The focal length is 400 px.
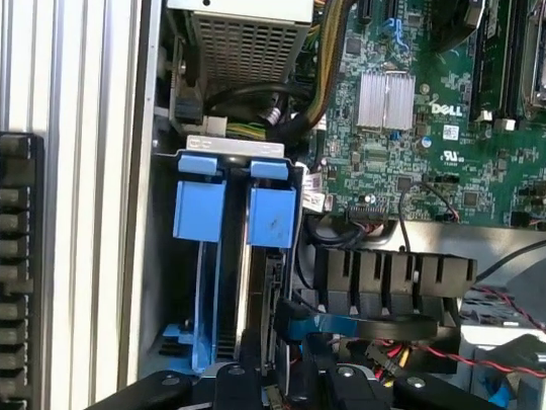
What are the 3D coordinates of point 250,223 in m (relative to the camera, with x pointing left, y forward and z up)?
(0.011, 0.182, -0.008)

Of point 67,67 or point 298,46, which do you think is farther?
point 67,67

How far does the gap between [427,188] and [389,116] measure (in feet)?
0.224

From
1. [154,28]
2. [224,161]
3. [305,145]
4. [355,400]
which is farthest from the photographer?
[305,145]

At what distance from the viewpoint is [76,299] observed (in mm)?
330

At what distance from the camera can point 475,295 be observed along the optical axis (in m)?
0.350

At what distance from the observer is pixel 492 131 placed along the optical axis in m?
0.342

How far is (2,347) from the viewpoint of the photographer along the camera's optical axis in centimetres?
29.2

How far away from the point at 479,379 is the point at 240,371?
0.195 m

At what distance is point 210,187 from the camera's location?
7.13 inches

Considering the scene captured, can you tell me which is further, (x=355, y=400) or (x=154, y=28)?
(x=154, y=28)

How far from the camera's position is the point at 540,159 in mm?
348

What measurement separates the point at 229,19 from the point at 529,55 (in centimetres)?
28.9

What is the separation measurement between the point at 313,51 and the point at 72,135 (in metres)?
0.208

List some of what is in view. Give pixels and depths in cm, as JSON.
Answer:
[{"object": "motherboard", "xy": [456, 145], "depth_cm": 33.9}, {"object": "blue drive bays", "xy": [234, 209], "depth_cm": 21.4}]

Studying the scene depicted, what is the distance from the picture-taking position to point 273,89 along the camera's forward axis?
0.238 meters

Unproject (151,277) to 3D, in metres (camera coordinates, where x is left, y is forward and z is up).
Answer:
(0.063, 0.203, -0.038)

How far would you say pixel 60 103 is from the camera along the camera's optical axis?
1.071 feet
